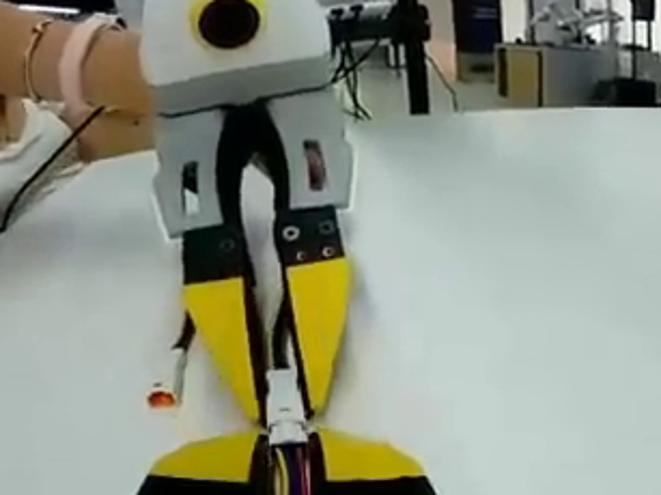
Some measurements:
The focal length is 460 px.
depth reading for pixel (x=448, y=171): 35.8cm
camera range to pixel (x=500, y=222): 26.0cm
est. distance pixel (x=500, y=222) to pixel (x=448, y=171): 10.8cm
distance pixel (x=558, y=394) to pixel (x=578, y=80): 505.0cm
